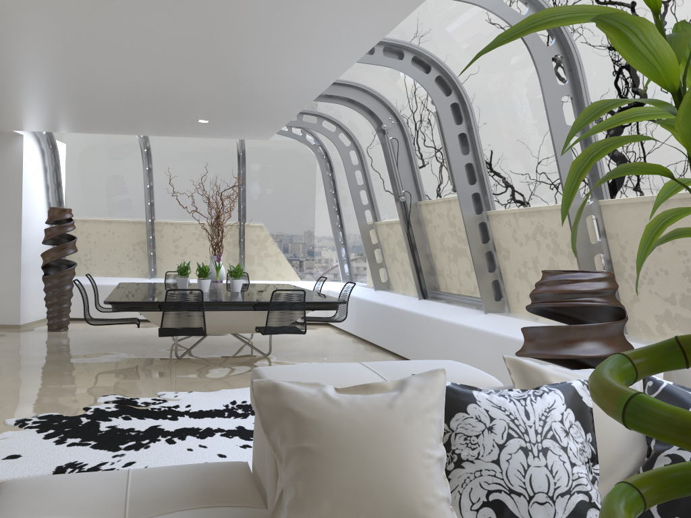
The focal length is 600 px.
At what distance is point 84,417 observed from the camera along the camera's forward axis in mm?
4476

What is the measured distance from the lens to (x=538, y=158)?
16.4ft

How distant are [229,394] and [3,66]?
3.61 m

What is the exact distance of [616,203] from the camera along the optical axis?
4.21 m

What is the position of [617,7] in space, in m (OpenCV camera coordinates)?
(1.72, -1.60, 3.79)

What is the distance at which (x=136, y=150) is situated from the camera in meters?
9.89

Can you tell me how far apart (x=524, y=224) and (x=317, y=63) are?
7.51 ft

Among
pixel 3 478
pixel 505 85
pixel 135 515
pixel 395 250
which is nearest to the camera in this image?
pixel 135 515

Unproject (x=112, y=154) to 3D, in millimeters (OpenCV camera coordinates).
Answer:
(-3863, -1738, 9914)

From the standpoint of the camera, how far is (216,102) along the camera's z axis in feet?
21.6

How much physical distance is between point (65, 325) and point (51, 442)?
213 inches

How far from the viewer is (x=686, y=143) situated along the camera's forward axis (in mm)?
338

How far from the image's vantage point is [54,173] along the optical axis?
991 cm

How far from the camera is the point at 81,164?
32.7ft

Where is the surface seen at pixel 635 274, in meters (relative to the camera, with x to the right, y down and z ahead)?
(2.05, 0.11, 4.24)

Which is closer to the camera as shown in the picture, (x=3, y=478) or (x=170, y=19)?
(x=3, y=478)

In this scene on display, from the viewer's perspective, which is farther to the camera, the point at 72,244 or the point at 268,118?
the point at 72,244

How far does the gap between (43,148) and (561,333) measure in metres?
8.96

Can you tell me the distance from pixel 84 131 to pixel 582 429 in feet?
27.5

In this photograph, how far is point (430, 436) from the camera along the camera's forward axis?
1.69 m

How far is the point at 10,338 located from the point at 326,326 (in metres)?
4.71

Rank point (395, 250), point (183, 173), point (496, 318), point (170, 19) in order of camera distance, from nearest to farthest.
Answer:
point (170, 19), point (496, 318), point (395, 250), point (183, 173)

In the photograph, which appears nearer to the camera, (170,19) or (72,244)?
(170,19)
